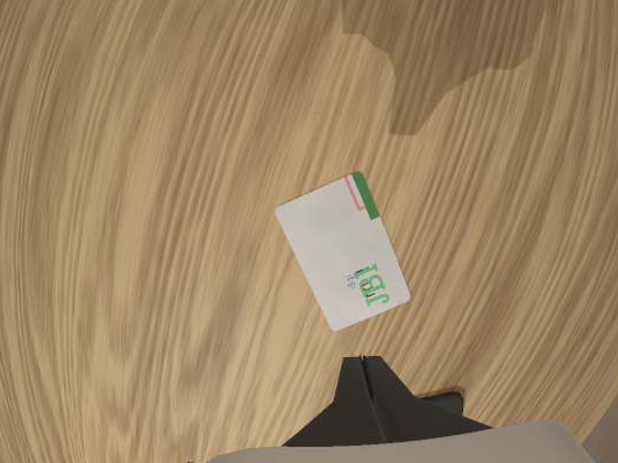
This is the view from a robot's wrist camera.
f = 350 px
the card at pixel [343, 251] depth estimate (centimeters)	20.1
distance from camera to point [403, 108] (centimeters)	18.3
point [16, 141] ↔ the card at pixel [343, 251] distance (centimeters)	24.9
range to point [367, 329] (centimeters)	21.3
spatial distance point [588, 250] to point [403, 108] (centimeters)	17.7
